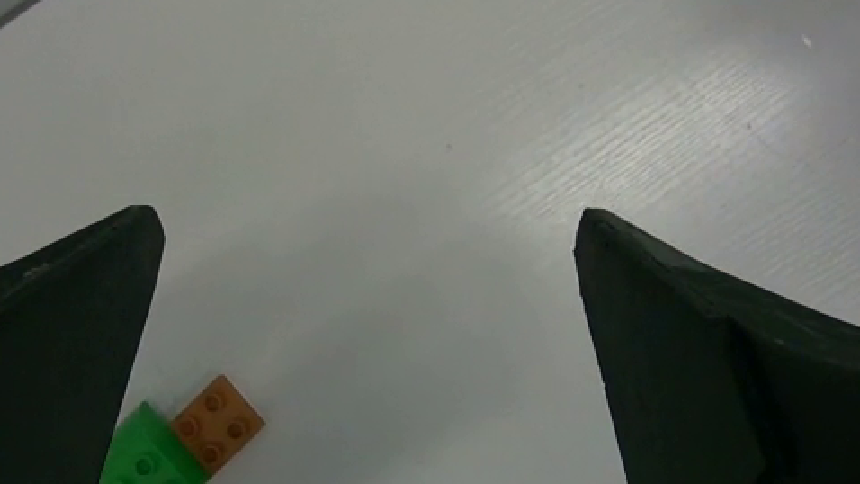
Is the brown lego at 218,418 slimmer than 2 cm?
Nope.
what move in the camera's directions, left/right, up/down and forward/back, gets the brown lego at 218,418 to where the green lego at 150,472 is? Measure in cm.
Left 2.4 cm, down 1.5 cm and back 2.2 cm.
